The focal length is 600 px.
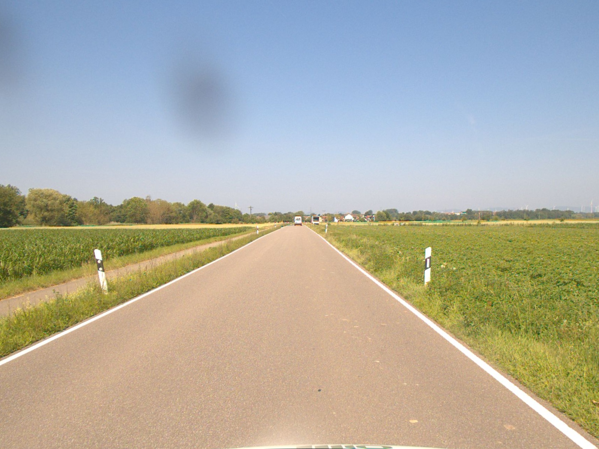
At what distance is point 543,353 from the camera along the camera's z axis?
6399 mm

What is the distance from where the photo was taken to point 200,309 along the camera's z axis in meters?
10.9

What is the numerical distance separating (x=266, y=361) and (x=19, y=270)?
603 inches

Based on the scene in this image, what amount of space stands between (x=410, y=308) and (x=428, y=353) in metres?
3.63

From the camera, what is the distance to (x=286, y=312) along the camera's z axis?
10079mm

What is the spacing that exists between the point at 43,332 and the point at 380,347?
4.92 meters

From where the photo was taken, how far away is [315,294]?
1271 cm

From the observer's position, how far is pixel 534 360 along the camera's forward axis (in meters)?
6.37

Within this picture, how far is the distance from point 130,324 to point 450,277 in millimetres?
6707

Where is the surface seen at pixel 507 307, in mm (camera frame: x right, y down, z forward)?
(2846, 1082, 8200)

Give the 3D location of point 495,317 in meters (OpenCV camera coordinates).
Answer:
(2.61, 1.18, 8.00)

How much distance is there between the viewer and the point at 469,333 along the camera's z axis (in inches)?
329

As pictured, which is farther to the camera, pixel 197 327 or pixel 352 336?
pixel 197 327

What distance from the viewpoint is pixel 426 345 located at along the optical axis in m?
7.58

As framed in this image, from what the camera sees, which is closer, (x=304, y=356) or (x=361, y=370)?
(x=361, y=370)

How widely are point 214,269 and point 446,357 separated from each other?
1388 centimetres

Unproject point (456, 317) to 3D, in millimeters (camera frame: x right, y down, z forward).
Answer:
(2390, 1342, 9135)

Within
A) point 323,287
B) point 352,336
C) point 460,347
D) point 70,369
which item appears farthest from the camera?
point 323,287

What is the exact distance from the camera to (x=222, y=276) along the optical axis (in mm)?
17632

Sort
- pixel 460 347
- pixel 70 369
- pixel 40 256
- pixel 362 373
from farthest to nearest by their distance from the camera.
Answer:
1. pixel 40 256
2. pixel 460 347
3. pixel 70 369
4. pixel 362 373

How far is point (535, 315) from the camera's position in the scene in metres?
7.82

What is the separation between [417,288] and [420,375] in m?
6.58

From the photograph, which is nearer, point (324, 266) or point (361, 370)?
point (361, 370)
